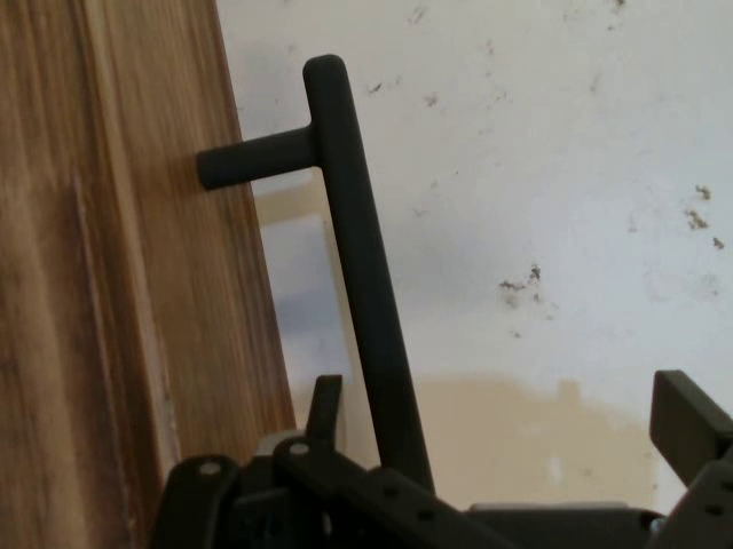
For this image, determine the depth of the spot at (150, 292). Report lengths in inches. ~7.1 inches
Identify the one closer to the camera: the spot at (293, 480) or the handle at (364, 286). The spot at (293, 480)
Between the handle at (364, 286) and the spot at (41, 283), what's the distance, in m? ~0.093 metres
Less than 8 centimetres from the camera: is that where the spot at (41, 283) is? No
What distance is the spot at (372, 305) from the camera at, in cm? ~21.8 centimetres
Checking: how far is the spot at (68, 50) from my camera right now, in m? ~0.177 metres
